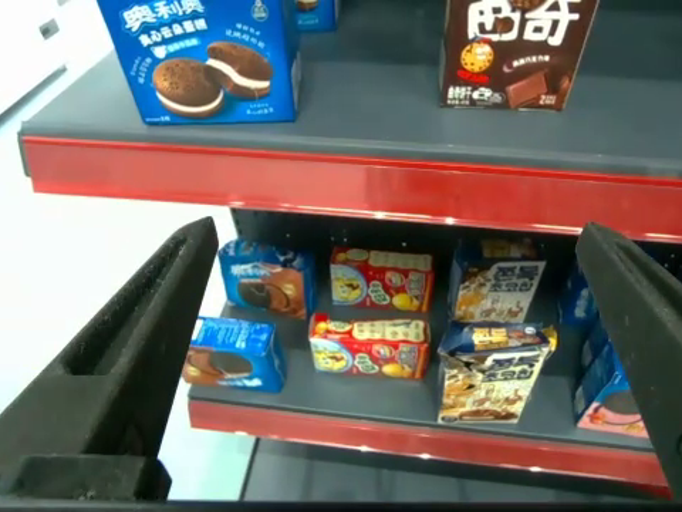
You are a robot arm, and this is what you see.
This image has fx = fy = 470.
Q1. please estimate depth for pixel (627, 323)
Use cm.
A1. About 10.1 cm.

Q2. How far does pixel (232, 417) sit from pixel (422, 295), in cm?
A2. roughly 32.5 cm

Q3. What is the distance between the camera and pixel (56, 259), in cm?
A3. I'd estimate 143.3 cm.

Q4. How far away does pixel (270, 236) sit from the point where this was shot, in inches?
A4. Approximately 28.3 in.

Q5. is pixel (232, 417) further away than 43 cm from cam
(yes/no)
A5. Yes.

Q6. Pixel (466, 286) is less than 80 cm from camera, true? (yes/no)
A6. Yes.

